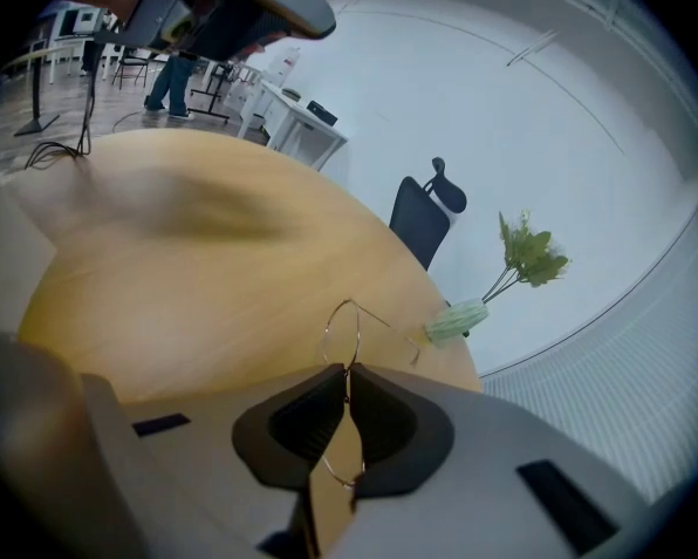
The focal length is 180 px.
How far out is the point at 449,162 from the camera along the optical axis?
89.0 cm

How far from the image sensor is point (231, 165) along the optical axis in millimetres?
233

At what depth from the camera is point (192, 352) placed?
0.103m

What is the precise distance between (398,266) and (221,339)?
1.295ft

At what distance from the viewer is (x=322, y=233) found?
29.9 cm

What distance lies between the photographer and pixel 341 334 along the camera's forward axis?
21.1 centimetres

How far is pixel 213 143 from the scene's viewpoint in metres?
0.228

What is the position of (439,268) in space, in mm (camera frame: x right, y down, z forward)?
(572, -67, 1047)

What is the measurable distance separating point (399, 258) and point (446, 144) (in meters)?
0.999

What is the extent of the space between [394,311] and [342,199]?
12.06 inches

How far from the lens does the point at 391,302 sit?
1.058ft

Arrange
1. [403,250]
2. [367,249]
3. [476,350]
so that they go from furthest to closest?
1. [476,350]
2. [403,250]
3. [367,249]

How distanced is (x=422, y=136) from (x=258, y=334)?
4.607 feet

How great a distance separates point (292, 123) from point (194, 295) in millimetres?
2429

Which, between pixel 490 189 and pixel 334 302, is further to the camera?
pixel 490 189

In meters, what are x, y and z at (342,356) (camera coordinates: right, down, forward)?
(-0.007, 0.089, 0.193)

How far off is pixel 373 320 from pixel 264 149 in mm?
428

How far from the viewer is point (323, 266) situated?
256 millimetres

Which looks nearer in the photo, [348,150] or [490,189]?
[490,189]

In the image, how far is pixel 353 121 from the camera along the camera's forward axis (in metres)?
1.225

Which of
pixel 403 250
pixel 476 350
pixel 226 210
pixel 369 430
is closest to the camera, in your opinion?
pixel 369 430

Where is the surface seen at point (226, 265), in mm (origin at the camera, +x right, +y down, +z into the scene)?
(-124, -14, 158)

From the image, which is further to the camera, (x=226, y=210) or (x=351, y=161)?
(x=351, y=161)
